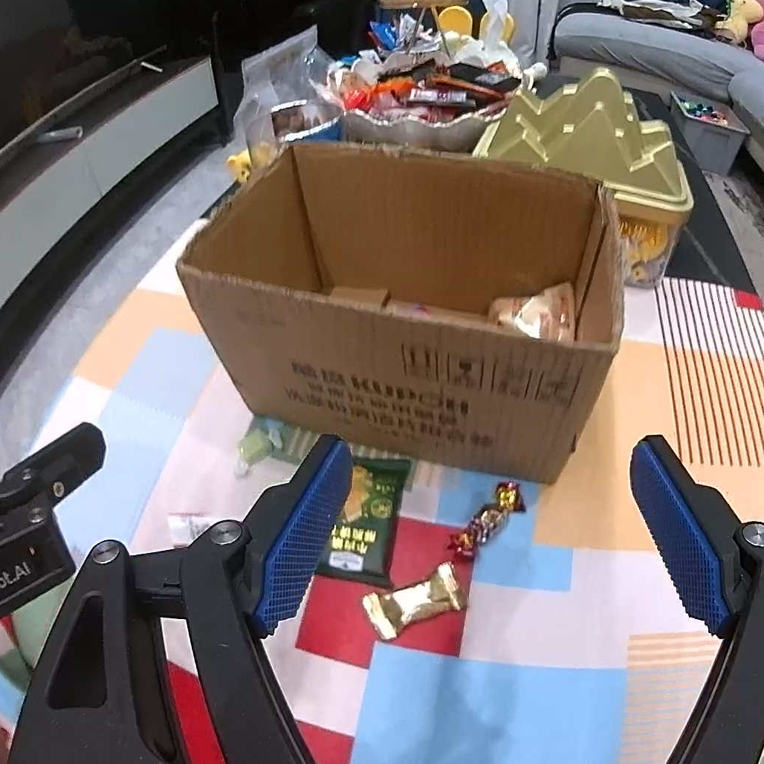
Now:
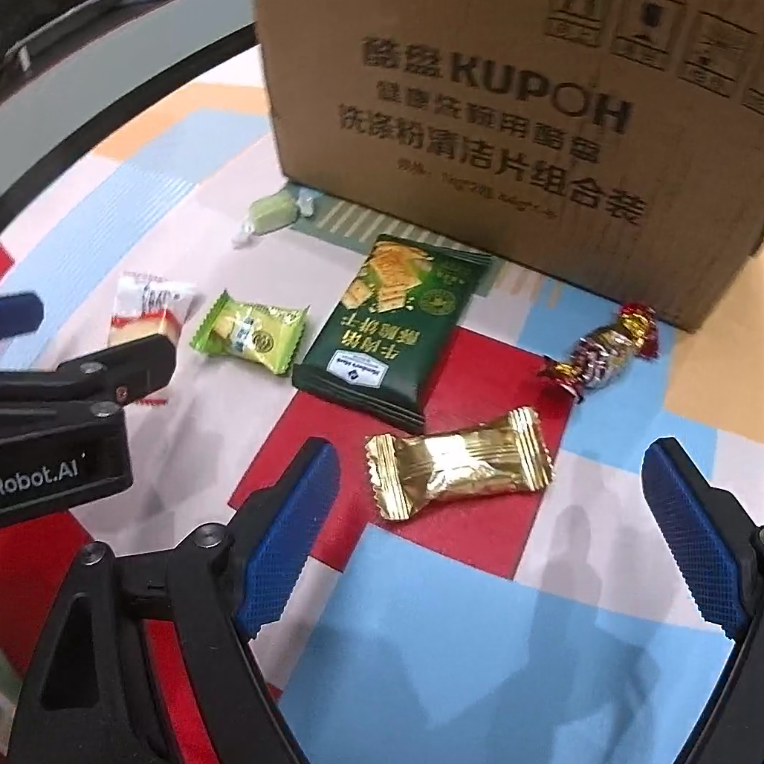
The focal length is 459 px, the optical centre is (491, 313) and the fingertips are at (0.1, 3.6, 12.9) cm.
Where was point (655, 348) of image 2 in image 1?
[522, 506]
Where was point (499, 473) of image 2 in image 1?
[438, 604]
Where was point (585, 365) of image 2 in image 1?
[476, 534]
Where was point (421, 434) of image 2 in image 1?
[391, 589]
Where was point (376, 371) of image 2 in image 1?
[357, 561]
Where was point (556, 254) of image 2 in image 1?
[448, 456]
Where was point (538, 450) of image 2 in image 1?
[457, 587]
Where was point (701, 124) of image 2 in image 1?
[512, 408]
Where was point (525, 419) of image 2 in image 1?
[446, 571]
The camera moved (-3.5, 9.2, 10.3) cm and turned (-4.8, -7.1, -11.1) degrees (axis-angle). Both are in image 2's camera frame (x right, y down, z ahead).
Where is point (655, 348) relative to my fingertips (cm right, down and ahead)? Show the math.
Same point in image 1: (522, 506)
Lens distortion: too large to triangulate
Depth ≈ 18.0 cm
Right of the camera ≈ 6.7 cm
Down from the camera ≈ 1.4 cm
From the fingertips = (right, down, depth) - fingertips = (6.7, 1.4, 18.0) - (0.1, 3.6, 12.9) = (6.6, -2.2, 5.1) cm
Would closing now pinch that exact spot? no
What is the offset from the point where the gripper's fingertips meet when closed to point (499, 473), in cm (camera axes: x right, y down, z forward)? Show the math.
Same point in image 1: (438, 604)
Lens distortion: too large to triangulate
Depth ≈ 14.3 cm
Right of the camera ≈ 0.2 cm
Down from the camera ≈ 5.2 cm
From the fingertips = (right, down, depth) - fingertips = (0.2, 5.2, 14.3) - (0.1, 3.6, 12.9) = (0.1, 1.6, 1.4) cm
Would closing now pinch that exact spot? no
